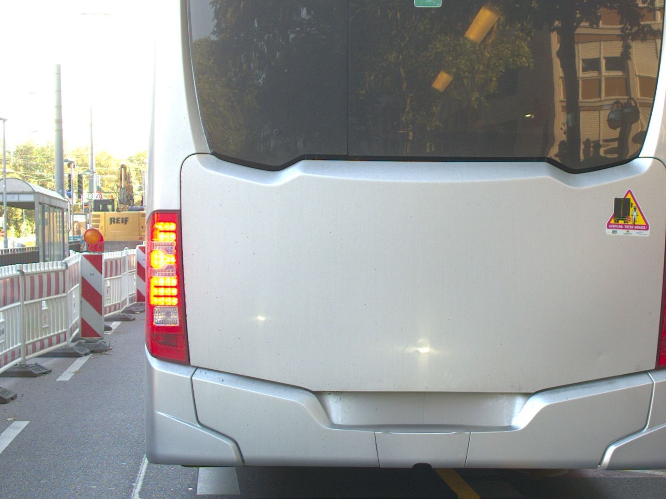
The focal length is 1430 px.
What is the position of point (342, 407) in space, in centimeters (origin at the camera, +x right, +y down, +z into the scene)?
(4, 70, 632)

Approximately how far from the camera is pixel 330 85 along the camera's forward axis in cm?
629

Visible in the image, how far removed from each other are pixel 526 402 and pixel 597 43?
5.27 feet

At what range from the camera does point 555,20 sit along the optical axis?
20.5 feet

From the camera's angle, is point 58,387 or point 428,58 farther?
point 58,387

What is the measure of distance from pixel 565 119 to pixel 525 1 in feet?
1.81

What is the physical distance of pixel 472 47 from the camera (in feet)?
20.5

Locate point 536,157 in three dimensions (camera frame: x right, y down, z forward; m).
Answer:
(0.89, -0.40, 6.24)

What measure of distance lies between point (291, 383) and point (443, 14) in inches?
68.9

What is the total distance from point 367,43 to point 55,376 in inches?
349

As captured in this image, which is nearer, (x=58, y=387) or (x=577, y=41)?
(x=577, y=41)

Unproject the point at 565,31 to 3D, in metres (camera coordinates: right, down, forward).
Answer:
(1.01, -0.95, 6.23)

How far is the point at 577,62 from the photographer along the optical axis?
624 cm

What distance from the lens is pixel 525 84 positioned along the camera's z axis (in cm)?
631

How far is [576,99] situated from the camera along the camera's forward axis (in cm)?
627

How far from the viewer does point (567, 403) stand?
629 cm

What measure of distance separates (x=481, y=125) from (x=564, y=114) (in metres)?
0.36

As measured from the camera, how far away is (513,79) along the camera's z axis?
630 centimetres

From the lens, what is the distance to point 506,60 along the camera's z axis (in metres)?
6.22

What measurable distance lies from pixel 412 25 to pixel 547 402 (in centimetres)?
176

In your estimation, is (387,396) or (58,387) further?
(58,387)
